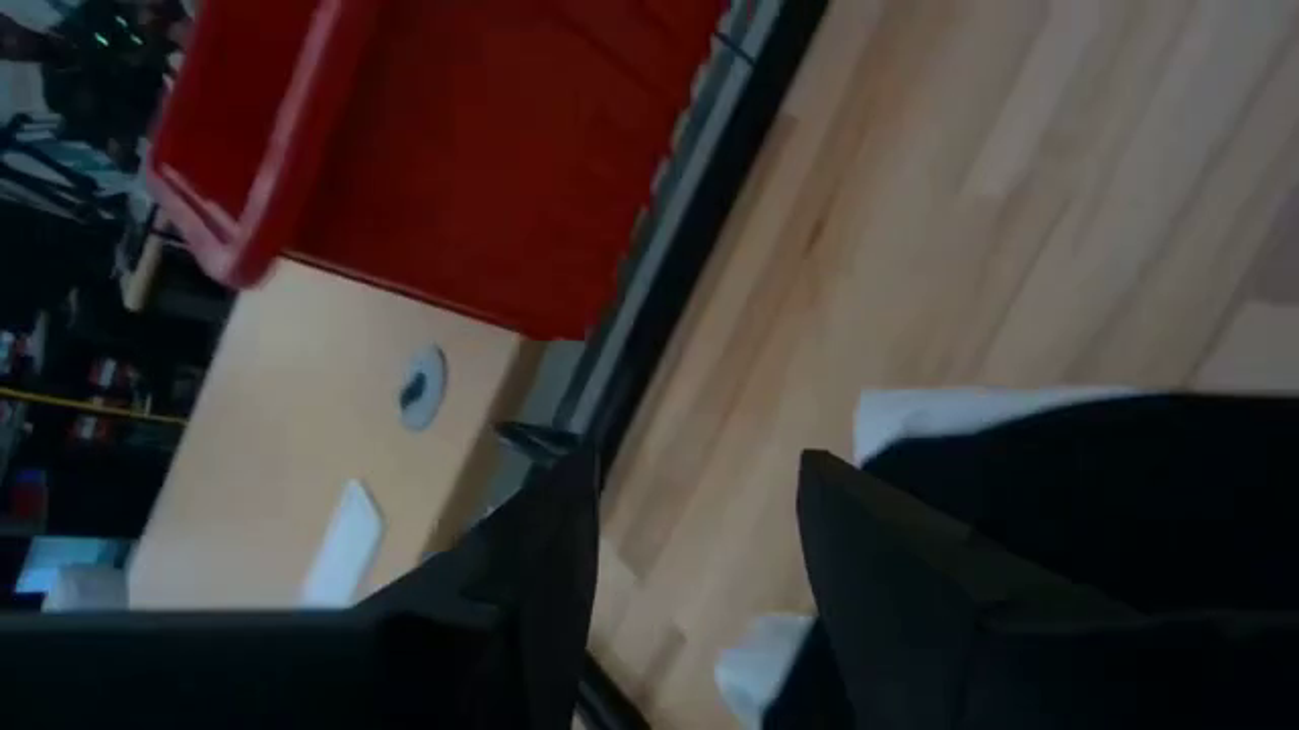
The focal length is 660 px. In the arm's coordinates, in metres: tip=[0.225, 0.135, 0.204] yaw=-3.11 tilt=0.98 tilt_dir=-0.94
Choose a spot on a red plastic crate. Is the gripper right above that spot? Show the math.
Red plastic crate: pixel (413, 142)
Going straight down, the gripper lands at: (1028, 580)
Error right in the picture ≈ -0.173 m
Error up in the picture ≈ 0.189 m
Picture right, in the arm's axes = (cos(yaw), sin(yaw)) = (cos(-3.11), sin(-3.11)) = (-1.000, -0.032)
Picture up, in the arm's axes = (-sin(yaw), cos(yaw)) = (0.032, -1.000)
Move = error right · picture right + error up · picture up = -0.173 · (-1.000, -0.032) + 0.189 · (0.032, -1.000) = (0.179, -0.183) m
Target = tip + move = (0.225, 0.135) + (0.179, -0.183) = (0.404, -0.048) m
Length of the move = √(0.179² + (-0.183)²) = 0.256 m
Lined up (within 0.02 m)? 0.256 ≥ 0.02, so no
